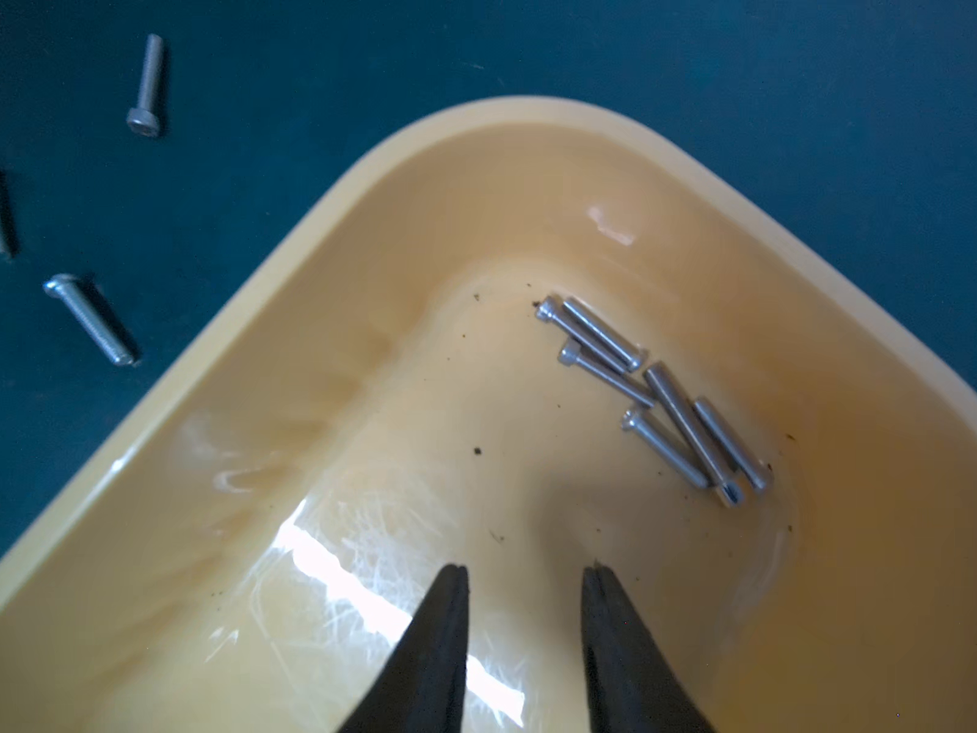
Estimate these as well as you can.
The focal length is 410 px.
> Tell me whether the thin silver metal screw at 571,355 is left or right of the end effector. Answer in JSON.
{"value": "right"}
> would 20 cm of forward travel leave the gripper short of the thin silver metal screw at 571,355
Answer in JSON.
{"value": false}
> Along the gripper frame's vertical axis, how far is the thin silver metal screw at 571,355 from where the gripper points? In cm, please. Answer in JSON. Count up as positive.
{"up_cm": 2.6}
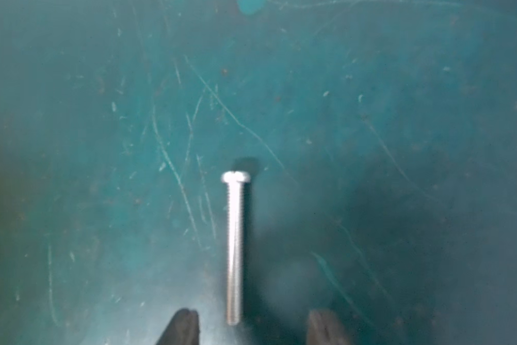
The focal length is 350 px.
> would 6 cm of forward travel leave the gripper short of the screw at 236,178
Answer in JSON.
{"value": false}
> Along the gripper frame's vertical axis, how far is the screw at 236,178 from where the gripper points? In cm, please. Answer in JSON. Count up as positive.
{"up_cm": 2.6}
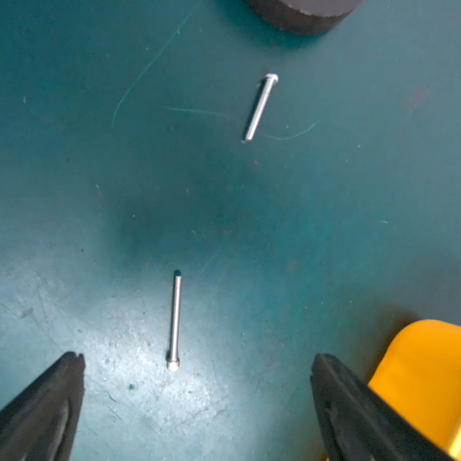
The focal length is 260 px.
> would 6 cm of forward travel leave the gripper short of the screw at 270,79
Answer in JSON.
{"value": true}
> Along the gripper frame's vertical axis, how far is the screw at 270,79 from where the gripper points? In cm, please. Answer in JSON. Positive means up.
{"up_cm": 9.1}
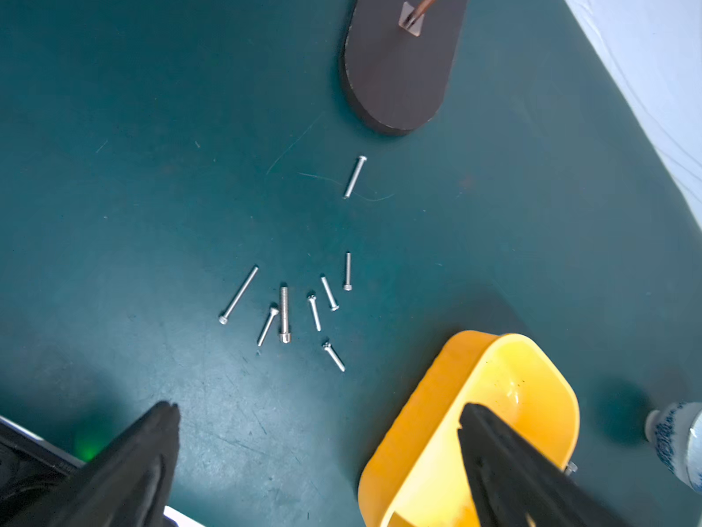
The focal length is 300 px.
> would 30 cm of forward travel leave the gripper short of the screw at 223,317
Answer in JSON.
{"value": false}
